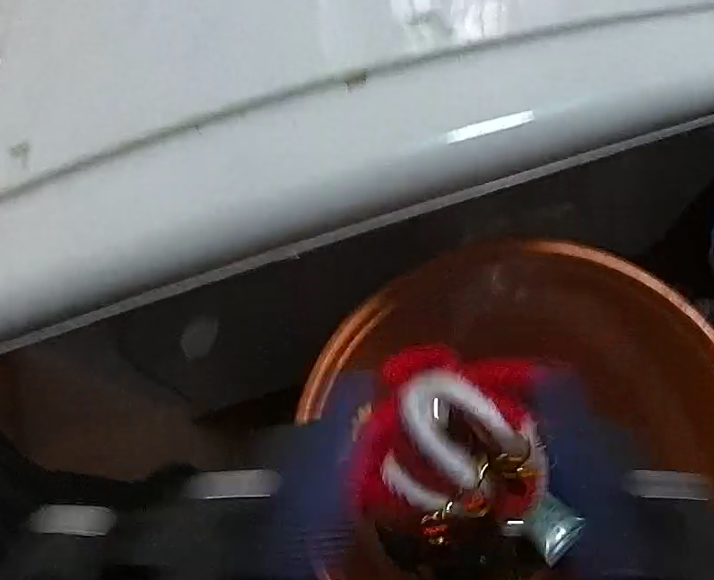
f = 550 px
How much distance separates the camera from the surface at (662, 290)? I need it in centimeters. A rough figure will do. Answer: I'd say 26 centimeters.
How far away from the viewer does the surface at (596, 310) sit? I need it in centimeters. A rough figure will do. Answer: Around 30 centimeters.
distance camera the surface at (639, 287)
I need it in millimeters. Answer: Estimated at 265 millimeters.
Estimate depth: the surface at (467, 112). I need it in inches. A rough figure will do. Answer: I'd say 9 inches.
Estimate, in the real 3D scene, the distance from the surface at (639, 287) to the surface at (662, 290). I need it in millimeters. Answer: They're about 13 millimeters apart.
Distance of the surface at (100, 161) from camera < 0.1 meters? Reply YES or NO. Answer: NO.
